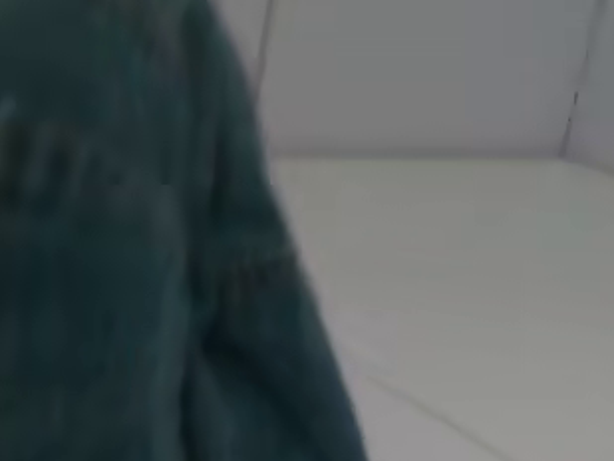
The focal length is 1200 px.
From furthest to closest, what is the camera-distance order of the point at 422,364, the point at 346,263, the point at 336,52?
the point at 336,52
the point at 346,263
the point at 422,364

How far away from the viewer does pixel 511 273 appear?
29.59 inches

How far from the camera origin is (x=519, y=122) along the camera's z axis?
102.9cm

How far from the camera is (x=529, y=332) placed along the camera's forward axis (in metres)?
0.644

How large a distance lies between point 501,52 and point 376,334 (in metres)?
0.453

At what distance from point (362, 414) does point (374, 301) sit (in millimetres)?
156

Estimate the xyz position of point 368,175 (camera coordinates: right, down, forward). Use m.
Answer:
(0.048, -0.043, 0.940)

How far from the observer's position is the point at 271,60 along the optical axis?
2.813ft

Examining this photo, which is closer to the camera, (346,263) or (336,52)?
(346,263)

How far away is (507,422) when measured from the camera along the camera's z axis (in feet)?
1.706

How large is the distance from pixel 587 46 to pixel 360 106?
0.249 m

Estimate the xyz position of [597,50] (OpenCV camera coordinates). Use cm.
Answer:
(25.8, -16.0, 106.2)

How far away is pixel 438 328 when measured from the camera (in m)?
0.624

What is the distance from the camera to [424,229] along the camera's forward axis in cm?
81.2

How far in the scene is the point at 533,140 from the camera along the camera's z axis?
104.9 centimetres

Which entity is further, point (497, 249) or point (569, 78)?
point (569, 78)

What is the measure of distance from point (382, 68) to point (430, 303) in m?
0.305

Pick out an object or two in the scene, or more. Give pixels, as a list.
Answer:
- shorts [78,338]
